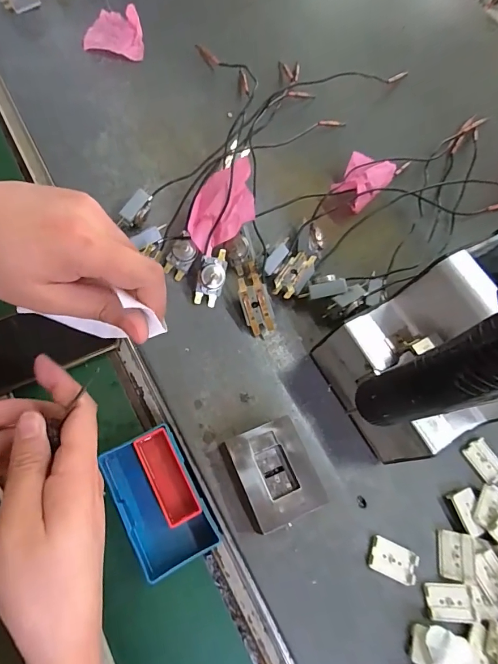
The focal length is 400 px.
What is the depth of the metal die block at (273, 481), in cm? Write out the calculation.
Opposite edges: (251, 428), (294, 520)
Real size ≈ 9.0 cm
Size in pixels = sqrt((294 - 251)^2 + (520 - 428)^2) = 102 px
Depth = focal length * real size / size in pixels = 400 * 9.0 / 102 = 35.3 cm
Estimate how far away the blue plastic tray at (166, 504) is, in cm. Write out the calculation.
Opposite edges: (132, 440), (186, 563)
Real size ≈ 12.2 cm
Size in pixels = sqrt((186 - 132)^2 + (563 - 440)^2) = 134 px
Depth = focal length * real size / size in pixels = 400 * 12.2 / 134 = 36.4 cm
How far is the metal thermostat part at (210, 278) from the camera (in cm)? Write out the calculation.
Opposite edges: (223, 248), (208, 307)
Real size ≈ 6.4 cm
Size in pixels = sqrt((223 - 208)^2 + (307 - 248)^2) = 61 px
Depth = focal length * real size / size in pixels = 400 * 6.4 / 61 = 42.0 cm
